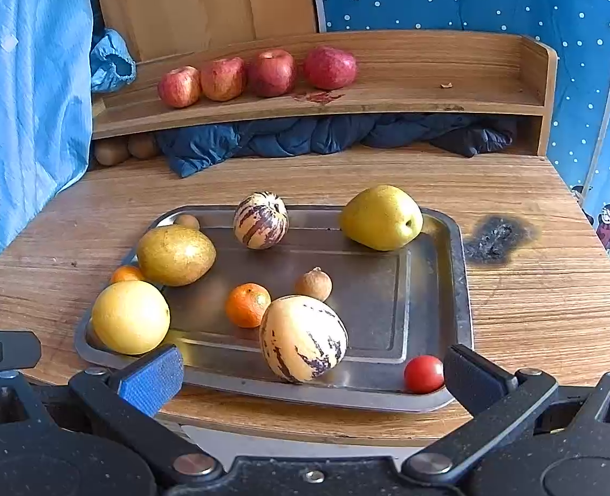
farther from camera: the tray at (438,289) than point (529,139)? Write 1 for yes and 0 for no.
0
farther from camera: point (513,9) than point (175,415)? Write 1 for yes and 0 for no.
1
farther from camera: point (550,15) than point (444,328)? Write 1 for yes and 0 for no.
1
How far does the camera sit from point (601,58)? Tell me briefly.
37.8 cm from the camera.
Depth estimate for point (474,169), please. Tell me briefly.
It's roughly 42.7 cm from the lens.
Find the distance between the tray at (438,289) and point (444,328). Tell me briefly.
Best guess: 4.0 cm.
